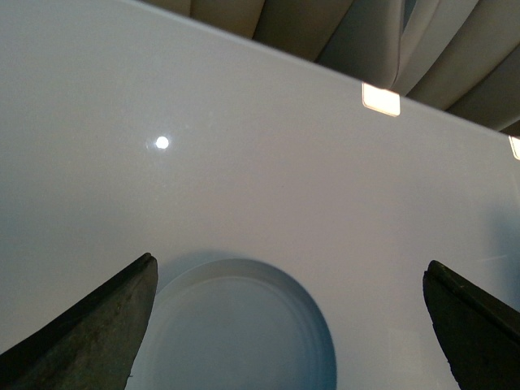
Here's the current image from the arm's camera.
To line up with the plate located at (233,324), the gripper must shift left.
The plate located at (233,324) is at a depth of 32 cm.
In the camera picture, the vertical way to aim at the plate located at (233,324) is down.
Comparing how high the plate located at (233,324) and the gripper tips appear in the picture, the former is lower.
